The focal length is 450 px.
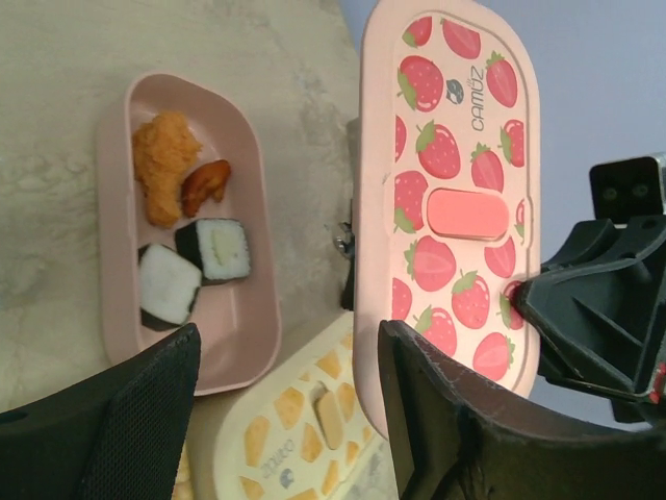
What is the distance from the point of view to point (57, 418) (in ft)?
0.229

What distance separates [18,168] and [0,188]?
0.58 inches

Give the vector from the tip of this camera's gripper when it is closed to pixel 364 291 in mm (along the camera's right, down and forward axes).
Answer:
(23, -11, 10)

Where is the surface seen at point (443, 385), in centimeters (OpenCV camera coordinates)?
(2.2, 2.8, 9.1)

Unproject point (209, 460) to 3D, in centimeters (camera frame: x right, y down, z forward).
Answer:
(-6.4, 10.8, 22.6)

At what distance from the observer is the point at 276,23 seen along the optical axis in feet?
1.458

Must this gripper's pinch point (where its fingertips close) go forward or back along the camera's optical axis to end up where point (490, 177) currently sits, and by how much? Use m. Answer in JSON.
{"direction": "forward", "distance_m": 0.047}

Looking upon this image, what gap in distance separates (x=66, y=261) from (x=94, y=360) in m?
0.055

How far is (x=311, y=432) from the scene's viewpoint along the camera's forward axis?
11.18 inches

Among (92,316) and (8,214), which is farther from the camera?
(92,316)

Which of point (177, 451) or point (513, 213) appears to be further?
point (513, 213)

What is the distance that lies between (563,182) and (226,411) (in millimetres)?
496

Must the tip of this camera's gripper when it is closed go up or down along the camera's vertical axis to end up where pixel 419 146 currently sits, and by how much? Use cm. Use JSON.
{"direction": "up", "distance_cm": 6.6}

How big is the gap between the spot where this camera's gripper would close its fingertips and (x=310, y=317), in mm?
239

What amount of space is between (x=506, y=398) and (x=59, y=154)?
0.847 feet

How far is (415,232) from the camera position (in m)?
0.172

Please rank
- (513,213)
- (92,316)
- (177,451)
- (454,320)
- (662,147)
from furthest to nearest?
(662,147)
(92,316)
(513,213)
(454,320)
(177,451)

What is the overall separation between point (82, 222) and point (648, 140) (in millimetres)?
561

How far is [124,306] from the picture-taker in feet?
0.711

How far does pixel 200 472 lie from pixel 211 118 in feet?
0.730

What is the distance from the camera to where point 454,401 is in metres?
0.082

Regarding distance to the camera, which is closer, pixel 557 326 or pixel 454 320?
pixel 454 320

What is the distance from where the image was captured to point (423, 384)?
0.095m

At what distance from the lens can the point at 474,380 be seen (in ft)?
0.311

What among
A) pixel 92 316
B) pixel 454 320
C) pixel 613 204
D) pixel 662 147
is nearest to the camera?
pixel 454 320

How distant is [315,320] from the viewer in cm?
35.7

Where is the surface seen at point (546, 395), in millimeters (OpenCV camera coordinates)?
(312, 212, 656)
